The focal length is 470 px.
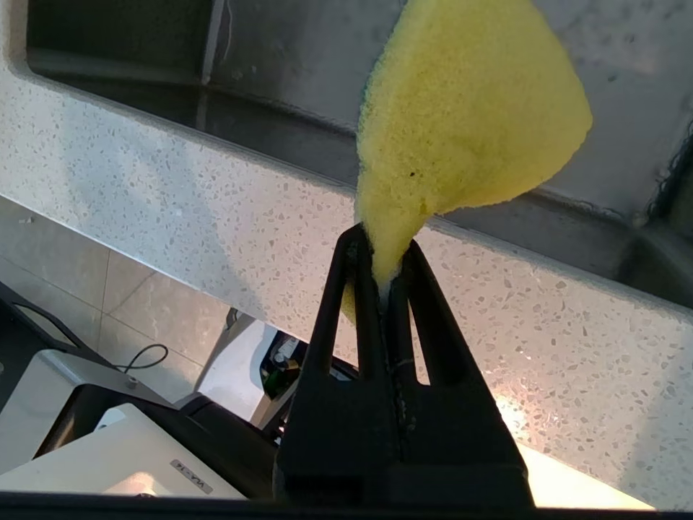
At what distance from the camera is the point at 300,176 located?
0.28 meters

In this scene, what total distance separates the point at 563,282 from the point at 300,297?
0.15m

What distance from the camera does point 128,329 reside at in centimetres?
163.2

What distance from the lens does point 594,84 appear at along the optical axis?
400 millimetres

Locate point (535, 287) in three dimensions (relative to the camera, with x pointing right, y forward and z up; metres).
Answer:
(0.099, 0.246, -0.015)

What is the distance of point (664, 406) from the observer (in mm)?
236

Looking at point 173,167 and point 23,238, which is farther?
point 23,238

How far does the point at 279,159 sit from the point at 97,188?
0.482 feet

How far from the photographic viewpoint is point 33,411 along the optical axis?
1.338ft

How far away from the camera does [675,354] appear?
0.754 feet

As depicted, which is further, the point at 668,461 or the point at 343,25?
the point at 343,25

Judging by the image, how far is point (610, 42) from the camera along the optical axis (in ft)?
1.28

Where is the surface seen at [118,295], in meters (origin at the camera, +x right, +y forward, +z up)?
(-0.826, 1.631, -0.126)

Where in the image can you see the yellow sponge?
(468,123)

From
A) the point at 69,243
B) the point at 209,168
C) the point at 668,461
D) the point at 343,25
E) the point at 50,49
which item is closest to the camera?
the point at 668,461

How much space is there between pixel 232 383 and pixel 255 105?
0.88m

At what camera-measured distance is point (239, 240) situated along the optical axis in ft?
0.98
